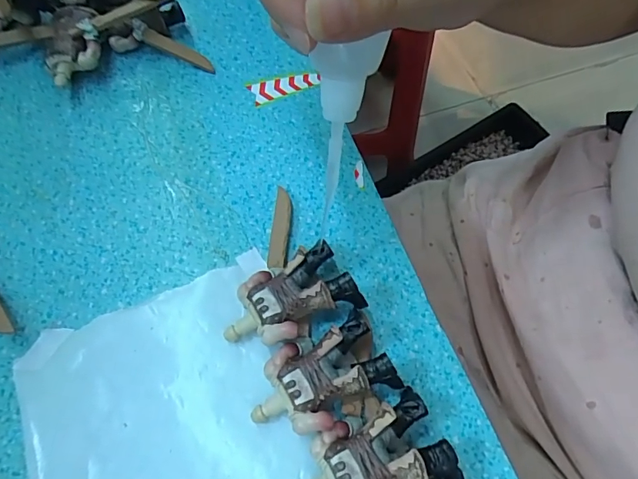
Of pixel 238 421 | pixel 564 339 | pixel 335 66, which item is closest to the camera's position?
pixel 335 66

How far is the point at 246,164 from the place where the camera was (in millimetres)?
242

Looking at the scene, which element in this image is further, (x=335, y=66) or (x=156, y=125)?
(x=156, y=125)

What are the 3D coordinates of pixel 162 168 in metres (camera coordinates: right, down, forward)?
(-0.084, -0.038, 0.239)

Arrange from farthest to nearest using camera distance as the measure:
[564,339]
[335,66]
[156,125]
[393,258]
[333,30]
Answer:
[564,339]
[156,125]
[393,258]
[335,66]
[333,30]

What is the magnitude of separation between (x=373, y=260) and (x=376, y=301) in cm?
2.1

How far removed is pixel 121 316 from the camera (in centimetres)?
20.4

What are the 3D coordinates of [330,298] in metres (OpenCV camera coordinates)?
(0.005, 0.025, 0.190)

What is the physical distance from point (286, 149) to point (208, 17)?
114 mm

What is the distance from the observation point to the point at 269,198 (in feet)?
0.774

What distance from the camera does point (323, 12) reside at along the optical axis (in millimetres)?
132

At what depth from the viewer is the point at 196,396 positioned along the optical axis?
0.626 feet

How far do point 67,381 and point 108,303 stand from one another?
0.036m

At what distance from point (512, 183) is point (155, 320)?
11.79 inches

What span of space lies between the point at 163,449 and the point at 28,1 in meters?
0.267

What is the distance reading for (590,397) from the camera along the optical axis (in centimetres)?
26.8

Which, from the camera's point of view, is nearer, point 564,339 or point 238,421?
point 238,421

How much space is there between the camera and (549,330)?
29.2 cm

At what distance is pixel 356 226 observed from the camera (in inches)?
9.09

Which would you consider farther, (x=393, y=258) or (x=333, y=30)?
(x=393, y=258)

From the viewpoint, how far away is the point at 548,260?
1.028 feet

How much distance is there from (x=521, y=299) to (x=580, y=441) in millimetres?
93

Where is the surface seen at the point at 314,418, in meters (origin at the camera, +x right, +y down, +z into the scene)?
(-0.002, 0.069, 0.173)
